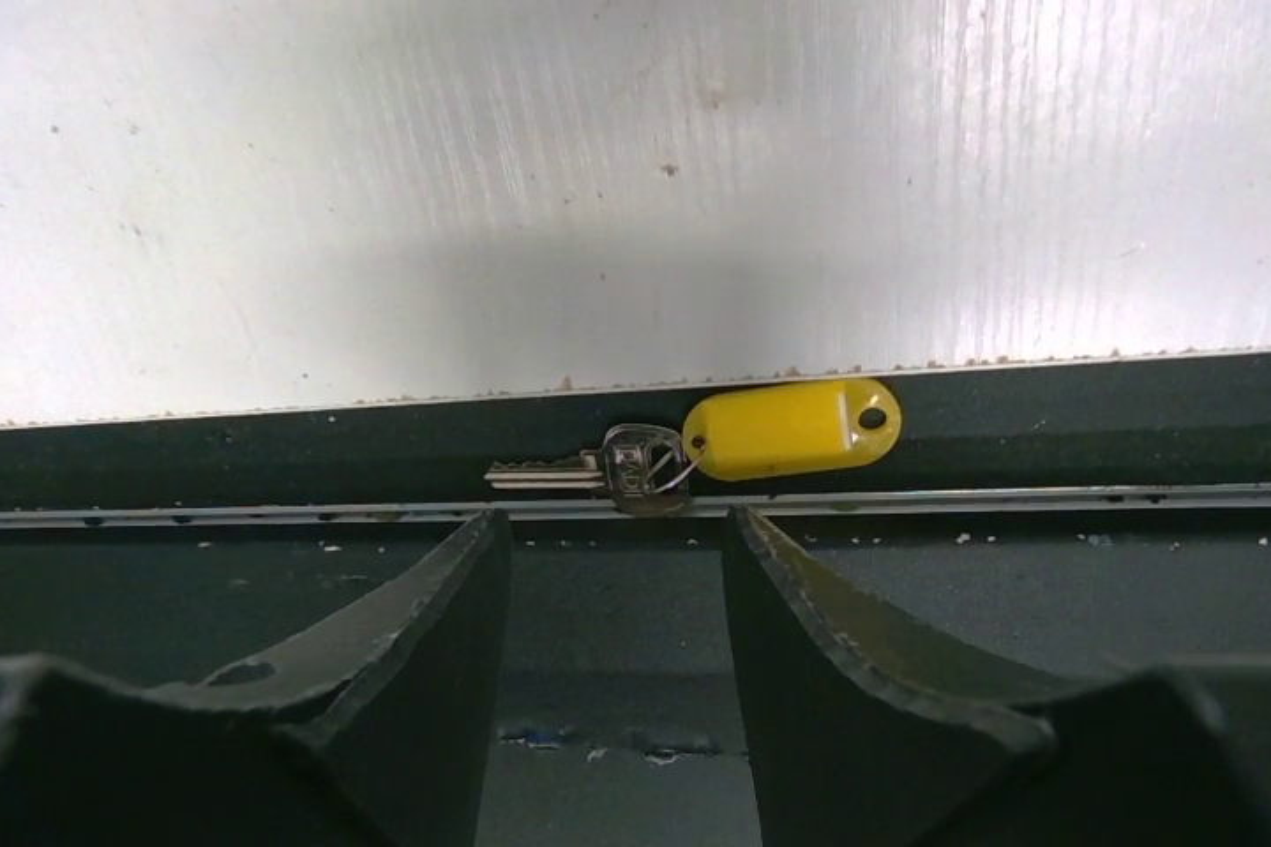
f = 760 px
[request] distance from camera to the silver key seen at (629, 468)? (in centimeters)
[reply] 16.9 cm
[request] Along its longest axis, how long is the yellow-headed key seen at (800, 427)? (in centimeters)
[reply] 4.4 cm
